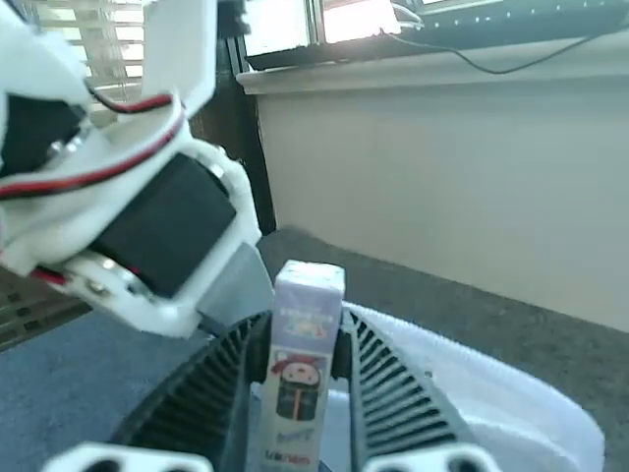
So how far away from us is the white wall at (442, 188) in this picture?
49.8 cm
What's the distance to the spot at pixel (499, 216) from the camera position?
46.5 cm
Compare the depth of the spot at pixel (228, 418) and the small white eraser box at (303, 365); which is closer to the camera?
the spot at pixel (228, 418)
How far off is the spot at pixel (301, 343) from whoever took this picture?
11.6 cm
